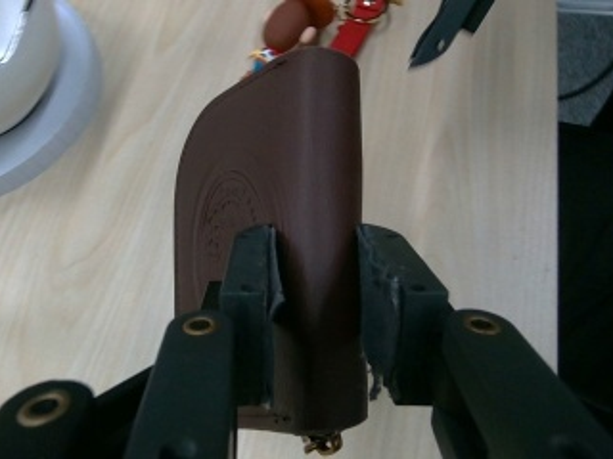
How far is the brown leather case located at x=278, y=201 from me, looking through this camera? 0.105 meters
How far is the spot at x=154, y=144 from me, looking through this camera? 0.251 meters
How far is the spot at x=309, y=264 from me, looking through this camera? 0.094 meters
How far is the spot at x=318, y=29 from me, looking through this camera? 0.262 meters
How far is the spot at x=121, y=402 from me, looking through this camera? 0.064 meters
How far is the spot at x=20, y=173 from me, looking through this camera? 0.236 meters
